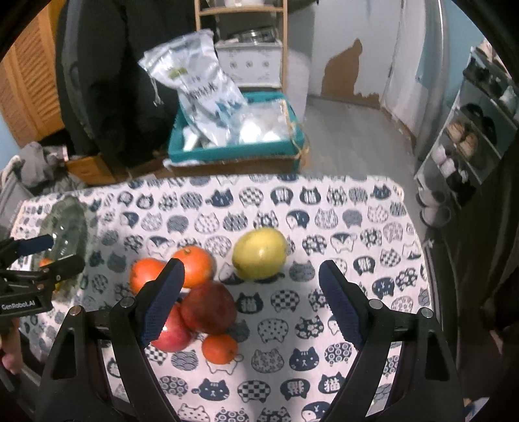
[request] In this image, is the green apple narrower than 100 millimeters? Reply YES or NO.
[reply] YES.
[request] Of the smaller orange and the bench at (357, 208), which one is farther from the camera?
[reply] bench
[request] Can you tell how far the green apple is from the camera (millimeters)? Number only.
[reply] 250
